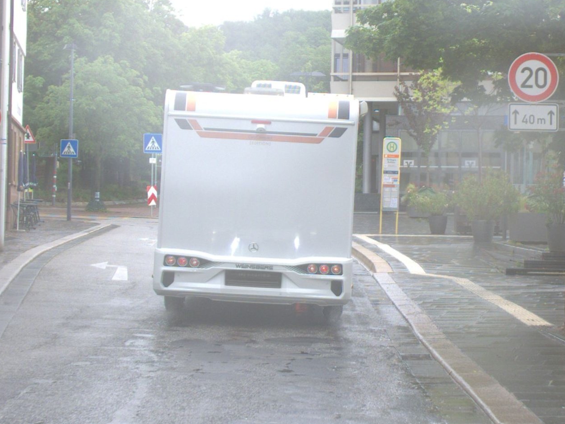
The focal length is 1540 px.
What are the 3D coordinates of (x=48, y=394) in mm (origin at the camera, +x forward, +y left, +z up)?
(11305, 1713, -1323)

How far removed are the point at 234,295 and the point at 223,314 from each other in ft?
5.65

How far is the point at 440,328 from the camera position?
17.9 m

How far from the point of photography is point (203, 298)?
1711 centimetres

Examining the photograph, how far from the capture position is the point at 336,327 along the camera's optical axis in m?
17.3

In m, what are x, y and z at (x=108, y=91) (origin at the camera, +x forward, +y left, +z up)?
(61.92, 6.98, 4.78)

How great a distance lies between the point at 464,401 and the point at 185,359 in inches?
123

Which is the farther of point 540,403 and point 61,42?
point 61,42

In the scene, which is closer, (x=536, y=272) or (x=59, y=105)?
(x=536, y=272)

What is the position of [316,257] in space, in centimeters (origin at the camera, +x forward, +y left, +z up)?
(1712, -37, -50)

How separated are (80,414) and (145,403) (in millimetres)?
681

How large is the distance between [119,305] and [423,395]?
27.1 feet

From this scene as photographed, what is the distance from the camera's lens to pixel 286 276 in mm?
17032

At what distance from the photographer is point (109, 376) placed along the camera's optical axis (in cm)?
1249

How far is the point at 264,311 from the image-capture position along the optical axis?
17031 mm

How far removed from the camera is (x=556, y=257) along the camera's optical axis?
30.1 metres

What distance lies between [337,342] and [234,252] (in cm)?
151

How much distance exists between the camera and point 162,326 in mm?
17113

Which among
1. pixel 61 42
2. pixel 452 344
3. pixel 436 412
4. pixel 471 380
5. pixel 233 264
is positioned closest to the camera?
pixel 436 412

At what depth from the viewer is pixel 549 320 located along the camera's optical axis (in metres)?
18.6

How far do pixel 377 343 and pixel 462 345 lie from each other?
0.98m

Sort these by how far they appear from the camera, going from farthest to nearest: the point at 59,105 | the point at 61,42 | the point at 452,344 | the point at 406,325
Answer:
the point at 61,42 → the point at 59,105 → the point at 406,325 → the point at 452,344

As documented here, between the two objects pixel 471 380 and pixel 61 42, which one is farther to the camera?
pixel 61 42
